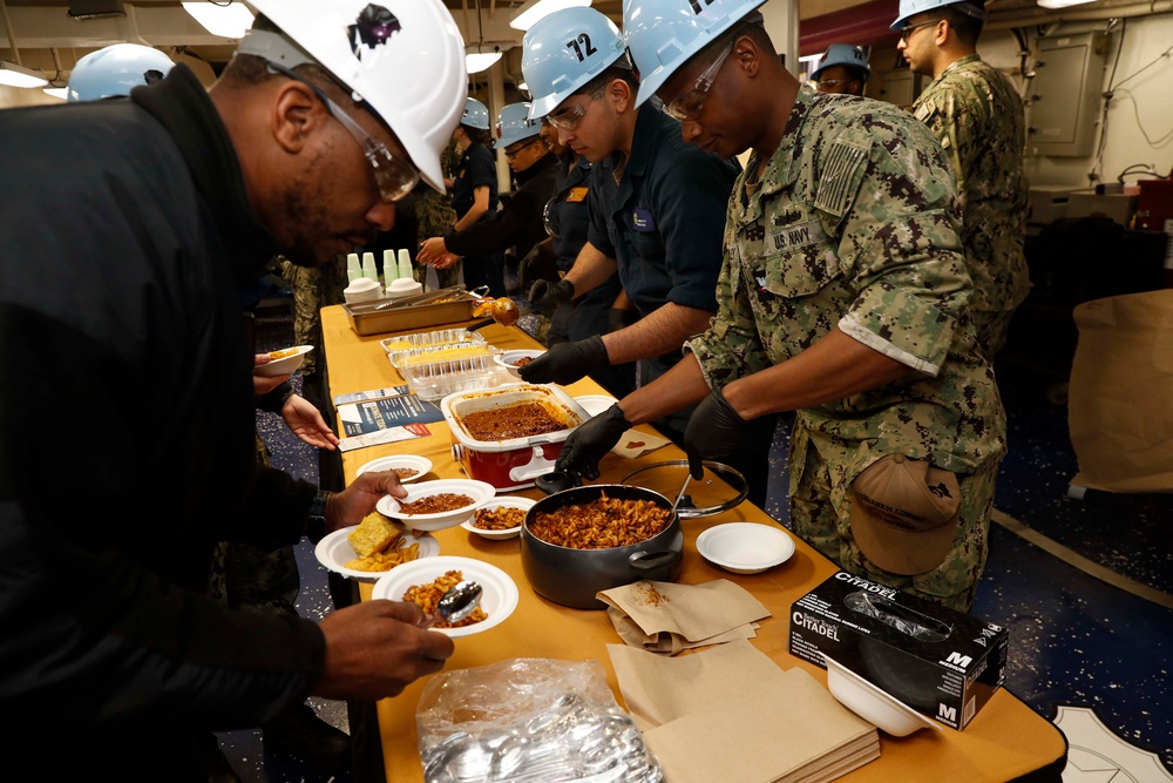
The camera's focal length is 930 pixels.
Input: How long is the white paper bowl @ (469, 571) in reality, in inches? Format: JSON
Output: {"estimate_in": 6.0}
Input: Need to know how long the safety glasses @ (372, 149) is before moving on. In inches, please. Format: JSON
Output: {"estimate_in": 6.7}
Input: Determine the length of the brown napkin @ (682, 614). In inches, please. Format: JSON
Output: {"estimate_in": 6.7}
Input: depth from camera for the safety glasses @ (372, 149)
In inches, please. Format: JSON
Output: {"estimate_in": 32.0}
